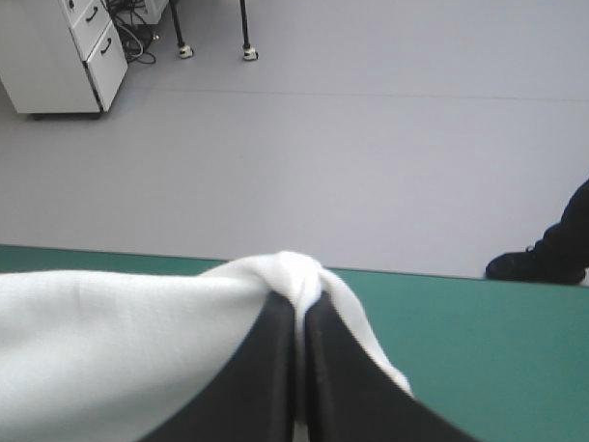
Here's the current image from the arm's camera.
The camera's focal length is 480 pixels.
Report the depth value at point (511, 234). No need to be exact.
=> 1.4 metres.
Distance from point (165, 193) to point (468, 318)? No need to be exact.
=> 1.2 metres.
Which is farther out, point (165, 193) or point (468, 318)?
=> Point (165, 193).
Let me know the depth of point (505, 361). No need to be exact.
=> 0.5 metres.
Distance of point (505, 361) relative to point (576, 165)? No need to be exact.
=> 1.3 metres.
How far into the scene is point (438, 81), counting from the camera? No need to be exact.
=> 1.9 metres.
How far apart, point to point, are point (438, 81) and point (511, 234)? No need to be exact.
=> 0.8 metres.
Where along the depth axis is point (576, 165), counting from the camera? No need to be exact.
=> 1.5 metres.
